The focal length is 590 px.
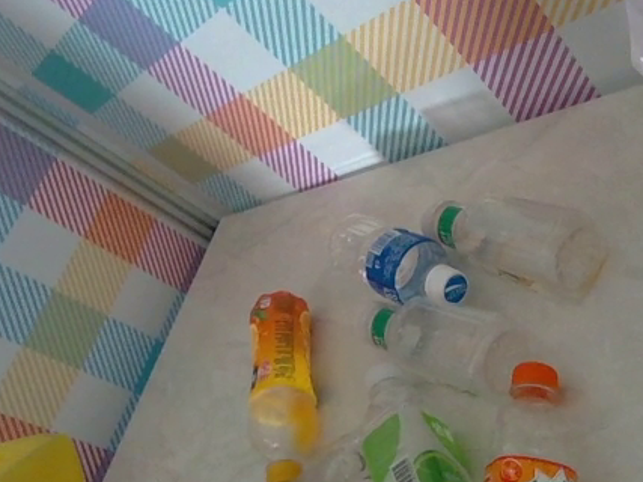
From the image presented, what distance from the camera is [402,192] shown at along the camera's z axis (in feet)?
2.13

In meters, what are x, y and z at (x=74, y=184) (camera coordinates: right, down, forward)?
(-0.369, -0.085, 0.913)

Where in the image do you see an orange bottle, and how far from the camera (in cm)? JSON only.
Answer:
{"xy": [280, 363], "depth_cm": 56.0}

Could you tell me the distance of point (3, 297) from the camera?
2.721 feet

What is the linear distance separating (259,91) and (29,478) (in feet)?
2.06

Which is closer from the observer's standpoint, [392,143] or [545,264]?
[545,264]

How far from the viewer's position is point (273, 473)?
49.6cm

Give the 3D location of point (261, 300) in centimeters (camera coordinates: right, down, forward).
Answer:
(-6.2, 6.2, 62.2)

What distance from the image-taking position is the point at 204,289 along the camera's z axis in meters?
0.89

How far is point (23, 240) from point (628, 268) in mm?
778

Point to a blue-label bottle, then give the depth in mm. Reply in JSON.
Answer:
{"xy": [395, 264], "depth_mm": 494}

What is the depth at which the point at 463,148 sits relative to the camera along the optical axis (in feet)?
2.01

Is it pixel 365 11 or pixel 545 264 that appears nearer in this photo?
pixel 545 264

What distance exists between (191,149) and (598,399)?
2.088 feet

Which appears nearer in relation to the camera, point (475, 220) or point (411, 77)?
point (475, 220)

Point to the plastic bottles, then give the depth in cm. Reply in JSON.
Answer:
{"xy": [440, 342], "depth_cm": 42.5}

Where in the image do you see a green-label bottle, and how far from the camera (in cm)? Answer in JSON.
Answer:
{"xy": [410, 478], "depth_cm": 37.6}

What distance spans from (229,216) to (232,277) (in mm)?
156

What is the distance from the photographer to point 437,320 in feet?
1.43

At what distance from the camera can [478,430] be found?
42.3cm

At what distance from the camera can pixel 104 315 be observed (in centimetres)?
91.3
